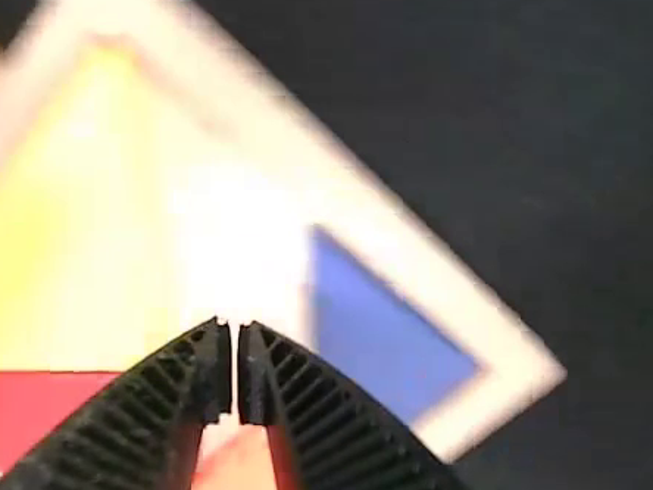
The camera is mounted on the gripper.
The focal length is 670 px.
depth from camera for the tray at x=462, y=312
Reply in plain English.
The tray at x=462, y=312 sits 15.4 cm from the camera.
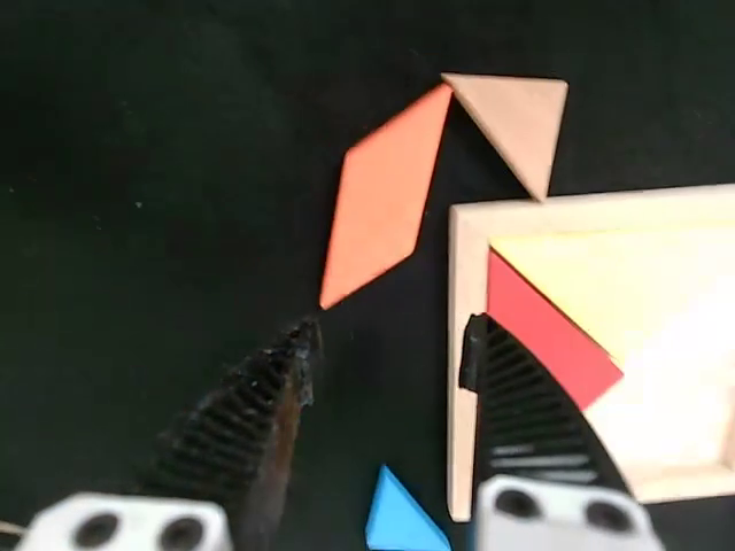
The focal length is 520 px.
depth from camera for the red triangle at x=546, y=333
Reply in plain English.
The red triangle at x=546, y=333 sits 18.3 cm from the camera.
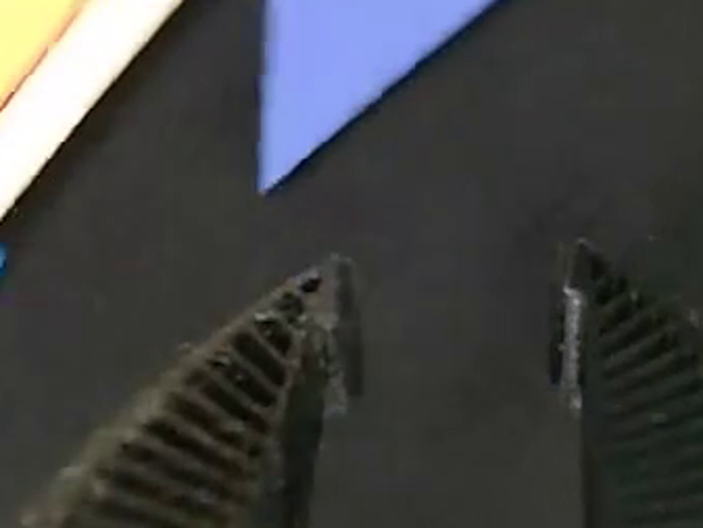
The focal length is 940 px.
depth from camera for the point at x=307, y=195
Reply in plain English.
The point at x=307, y=195 sits 18.2 cm from the camera.
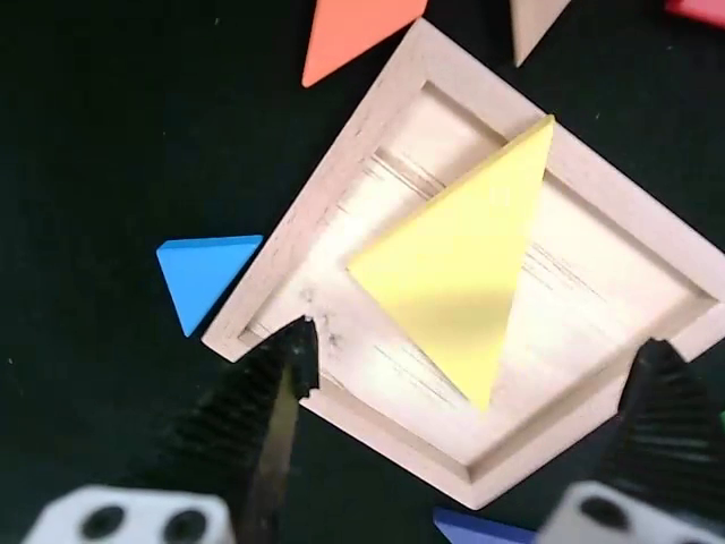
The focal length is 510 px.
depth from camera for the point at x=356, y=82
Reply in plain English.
The point at x=356, y=82 sits 14.4 cm from the camera.
